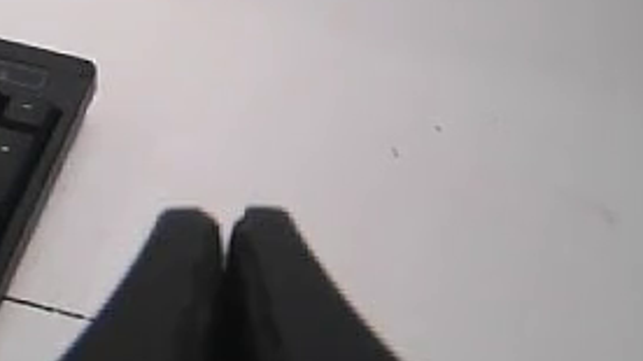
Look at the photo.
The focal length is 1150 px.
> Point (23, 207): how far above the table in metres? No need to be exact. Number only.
0.02
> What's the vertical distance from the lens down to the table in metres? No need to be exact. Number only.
0.26
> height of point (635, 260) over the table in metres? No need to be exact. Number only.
0.00
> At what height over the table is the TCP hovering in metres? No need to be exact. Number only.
0.17
